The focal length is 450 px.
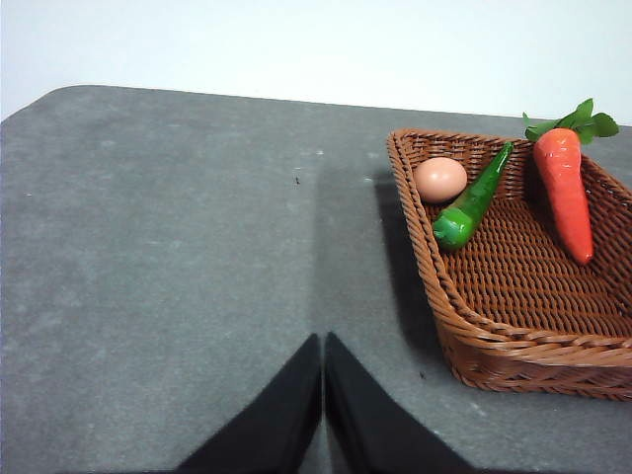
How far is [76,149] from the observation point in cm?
49.1

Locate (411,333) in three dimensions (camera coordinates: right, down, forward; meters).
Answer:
(0.059, 0.064, 0.300)

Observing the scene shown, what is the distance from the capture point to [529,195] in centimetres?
45.3

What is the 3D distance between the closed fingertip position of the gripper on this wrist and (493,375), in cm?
15.9

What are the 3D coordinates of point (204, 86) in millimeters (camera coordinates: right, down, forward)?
(-183, -233, 694)

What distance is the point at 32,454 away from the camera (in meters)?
0.210

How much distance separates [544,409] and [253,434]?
0.788 ft

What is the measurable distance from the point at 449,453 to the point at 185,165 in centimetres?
45.9

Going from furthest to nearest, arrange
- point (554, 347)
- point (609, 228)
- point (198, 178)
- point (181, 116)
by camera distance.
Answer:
point (181, 116) → point (198, 178) → point (609, 228) → point (554, 347)

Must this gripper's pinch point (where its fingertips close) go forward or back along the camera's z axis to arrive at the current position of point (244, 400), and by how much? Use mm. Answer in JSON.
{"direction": "forward", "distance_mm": 122}

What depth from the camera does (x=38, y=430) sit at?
8.67 inches

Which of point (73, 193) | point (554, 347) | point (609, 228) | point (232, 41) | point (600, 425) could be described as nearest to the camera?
point (554, 347)

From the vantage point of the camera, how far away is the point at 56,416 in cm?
22.7

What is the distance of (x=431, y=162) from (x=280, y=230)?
0.152 meters

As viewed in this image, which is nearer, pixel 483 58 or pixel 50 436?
pixel 50 436

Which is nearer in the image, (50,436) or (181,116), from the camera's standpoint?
(50,436)

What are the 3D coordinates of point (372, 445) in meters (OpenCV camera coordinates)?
(0.008, 0.033, 0.071)

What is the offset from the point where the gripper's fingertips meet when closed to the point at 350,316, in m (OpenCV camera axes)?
(0.017, 0.025, 0.186)

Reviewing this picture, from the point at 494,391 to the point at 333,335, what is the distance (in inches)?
4.00

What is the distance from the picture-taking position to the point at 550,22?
671 mm

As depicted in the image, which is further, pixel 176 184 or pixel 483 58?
pixel 483 58

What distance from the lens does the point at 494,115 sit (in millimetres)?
748

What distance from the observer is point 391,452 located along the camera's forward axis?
2.73 inches

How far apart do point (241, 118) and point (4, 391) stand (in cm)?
46.3

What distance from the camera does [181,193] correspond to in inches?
16.96

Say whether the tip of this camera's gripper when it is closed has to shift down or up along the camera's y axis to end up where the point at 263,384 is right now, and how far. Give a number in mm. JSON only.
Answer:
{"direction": "down", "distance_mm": 54}

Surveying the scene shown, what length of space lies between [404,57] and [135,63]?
15.86 inches
